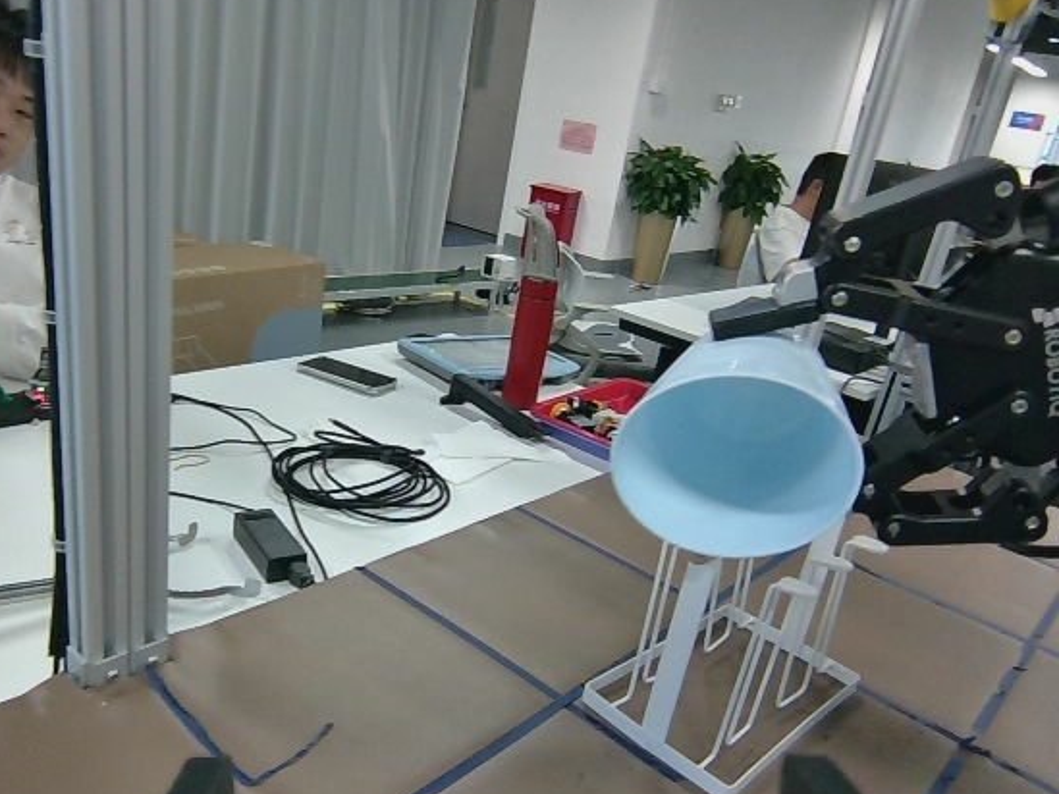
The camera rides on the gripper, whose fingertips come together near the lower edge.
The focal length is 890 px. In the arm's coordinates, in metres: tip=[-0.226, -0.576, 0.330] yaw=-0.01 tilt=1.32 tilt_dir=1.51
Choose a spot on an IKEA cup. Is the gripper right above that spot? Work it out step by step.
IKEA cup: pixel (735, 459)
Spot straight below the gripper: below the image
Gap right in the image ≈ 0.116 m
Gap up in the image ≈ 0.231 m
Image right, in the arm's axes = (cos(yaw), sin(yaw)) = (cos(-0.01), sin(-0.01)) = (1.000, -0.010)
Image up, in the arm's axes = (-sin(yaw), cos(yaw)) = (0.010, 1.000)
Move = gap right × image right + gap up × image up = 0.116 × (1.000, -0.010) + 0.231 × (0.010, 1.000) = (0.118, 0.230) m
New position = tip + move = (-0.226, -0.576) + (0.118, 0.230) = (-0.108, -0.346) m
Distance to move = √(0.118² + 0.230²) = 0.259 m
Lined up (within 0.02 m)? 0.259 ≥ 0.02, so no
